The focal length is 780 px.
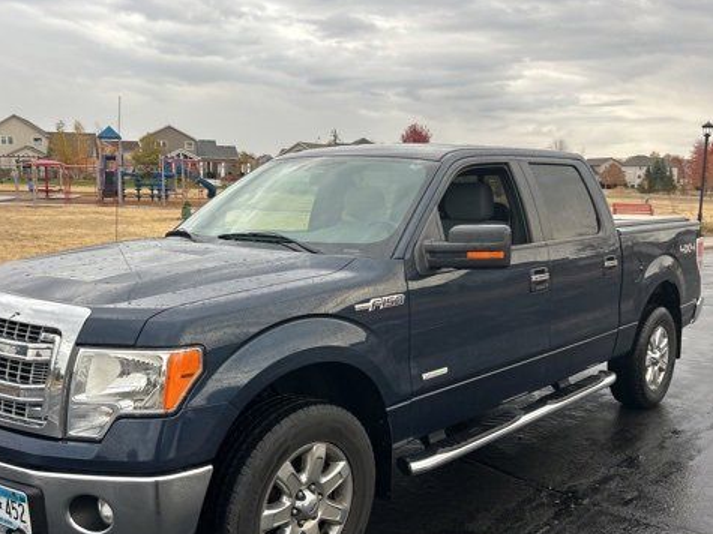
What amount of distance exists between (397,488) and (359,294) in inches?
67.8

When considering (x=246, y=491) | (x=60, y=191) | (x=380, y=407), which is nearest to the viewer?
(x=246, y=491)

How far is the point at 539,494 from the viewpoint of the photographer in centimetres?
452

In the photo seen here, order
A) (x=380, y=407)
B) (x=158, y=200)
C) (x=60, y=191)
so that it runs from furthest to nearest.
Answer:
(x=60, y=191), (x=158, y=200), (x=380, y=407)

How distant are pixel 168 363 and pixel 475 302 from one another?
5.95 feet

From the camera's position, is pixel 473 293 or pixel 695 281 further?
pixel 695 281

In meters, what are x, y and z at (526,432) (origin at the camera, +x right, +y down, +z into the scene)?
(1.24, 1.21, 5.69)

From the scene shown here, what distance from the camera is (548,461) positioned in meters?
5.09

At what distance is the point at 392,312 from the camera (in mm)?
3584

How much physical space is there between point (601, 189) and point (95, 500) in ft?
13.5

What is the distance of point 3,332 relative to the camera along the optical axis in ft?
9.96

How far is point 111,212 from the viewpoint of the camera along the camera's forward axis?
106 feet

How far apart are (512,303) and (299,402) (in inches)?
63.8

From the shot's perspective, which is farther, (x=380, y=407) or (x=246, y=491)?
(x=380, y=407)

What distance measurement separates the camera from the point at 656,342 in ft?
20.2

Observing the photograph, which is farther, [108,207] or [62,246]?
[108,207]

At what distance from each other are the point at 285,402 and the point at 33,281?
3.80 feet

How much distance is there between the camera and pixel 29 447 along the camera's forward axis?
2.84 m

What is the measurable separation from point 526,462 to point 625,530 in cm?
105

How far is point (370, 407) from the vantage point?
3.64m

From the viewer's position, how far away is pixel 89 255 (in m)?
3.90

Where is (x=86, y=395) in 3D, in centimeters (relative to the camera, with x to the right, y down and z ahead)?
(-96, 46, 280)

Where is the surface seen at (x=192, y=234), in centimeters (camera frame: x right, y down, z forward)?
(-93, -18, 449)
